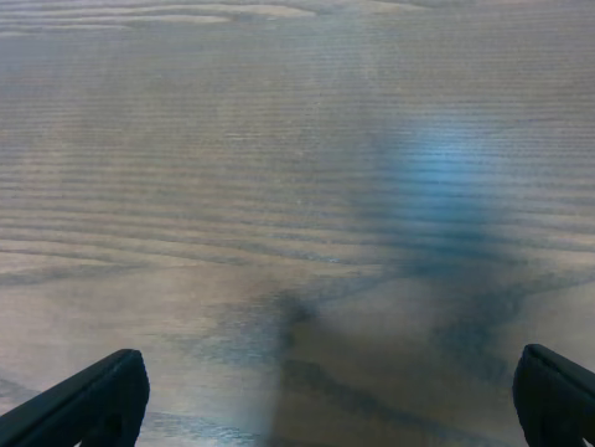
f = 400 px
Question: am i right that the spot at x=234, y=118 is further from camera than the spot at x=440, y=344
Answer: yes

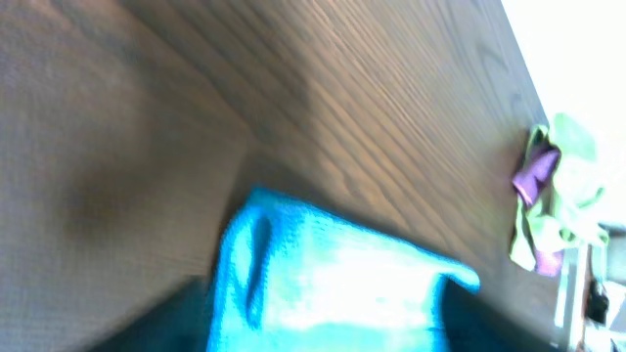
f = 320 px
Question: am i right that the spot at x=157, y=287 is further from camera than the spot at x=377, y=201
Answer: no

